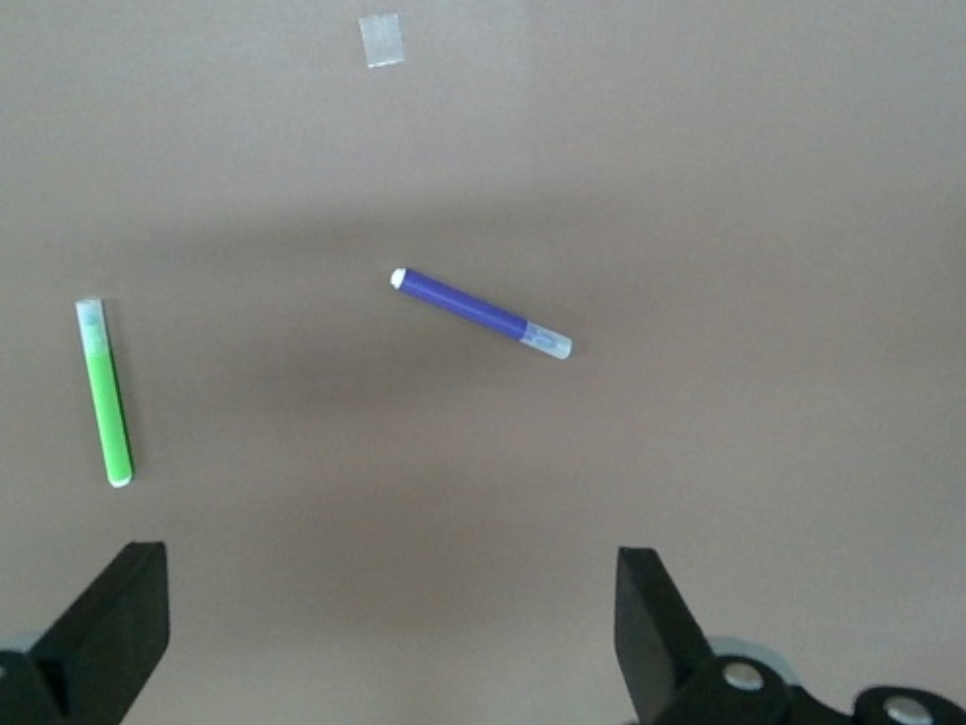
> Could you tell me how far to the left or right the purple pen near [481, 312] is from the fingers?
Estimate: 0.035 m to the right.
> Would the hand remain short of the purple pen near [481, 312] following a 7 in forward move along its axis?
yes
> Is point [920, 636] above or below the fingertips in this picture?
In the picture, point [920, 636] is below the fingertips.
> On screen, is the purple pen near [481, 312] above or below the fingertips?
The purple pen near [481, 312] appears above the fingertips in the camera image.
